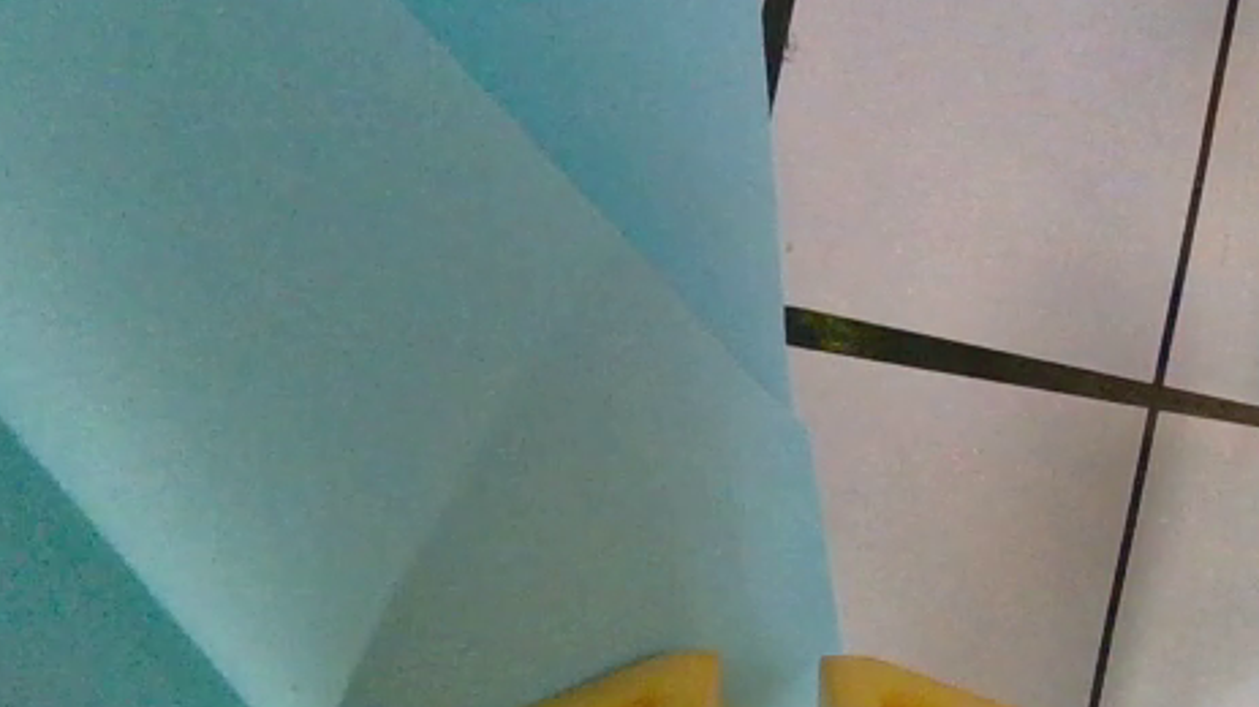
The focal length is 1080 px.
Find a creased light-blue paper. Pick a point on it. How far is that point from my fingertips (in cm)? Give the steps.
Where the fingertips would meet: pixel (767, 705), depth ~ 9.4 cm
Creased light-blue paper: pixel (286, 305), depth ~ 6.7 cm
Ahead = object depth - fingertip depth = 6.7 - 9.4 = -2.7 cm
Right of the fingertips ~ -3.0 cm
Down from the fingertips ~ -3.5 cm
Distance = sqrt(ahead**2 + right**2 + down**2) = sqrt((-2.7)**2 + (-3.0)**2 + (-3.5)**2) = 5.3 cm
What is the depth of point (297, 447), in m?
0.068
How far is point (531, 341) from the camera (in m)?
0.080
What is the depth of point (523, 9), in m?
0.082
